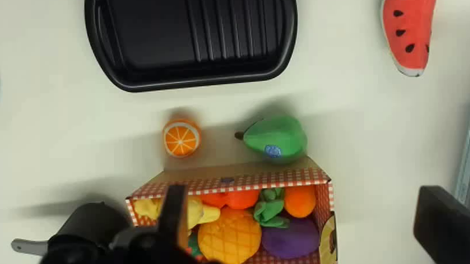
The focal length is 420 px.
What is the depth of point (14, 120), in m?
0.633
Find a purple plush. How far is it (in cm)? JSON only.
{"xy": [289, 243], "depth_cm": 60.4}
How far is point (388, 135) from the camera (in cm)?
58.4
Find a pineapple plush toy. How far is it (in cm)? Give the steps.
Position in the image: (230, 235)
Edges: (204, 256), (254, 220)
Span in the image = √((254 - 204)² + (256 - 220)²) = 62 px
Physical span ≈ 9.0 cm
Depth = focal length × physical span / span in the image = 420 × 9.0 / 62 = 61.0 cm
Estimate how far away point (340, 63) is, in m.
0.542
